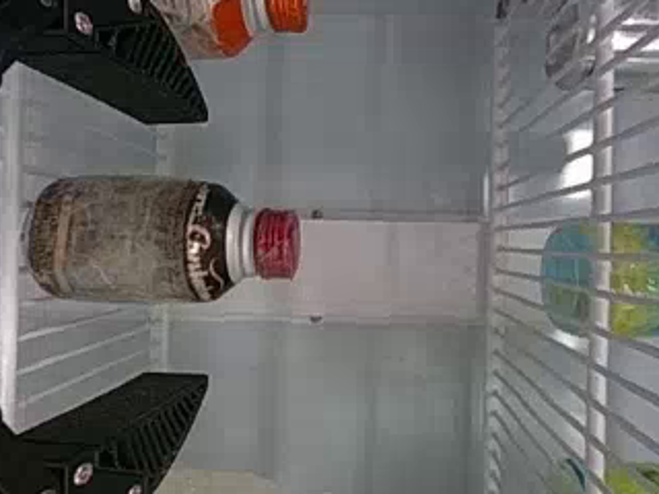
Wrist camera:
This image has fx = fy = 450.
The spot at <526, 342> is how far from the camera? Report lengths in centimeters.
32.9 cm
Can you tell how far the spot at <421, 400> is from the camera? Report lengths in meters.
0.390 m
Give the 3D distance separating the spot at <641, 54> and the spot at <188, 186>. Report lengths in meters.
0.250 m
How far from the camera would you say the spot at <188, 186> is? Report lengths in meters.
0.235 m
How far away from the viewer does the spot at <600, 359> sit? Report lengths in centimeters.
19.3 cm
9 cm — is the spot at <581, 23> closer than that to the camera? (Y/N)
N
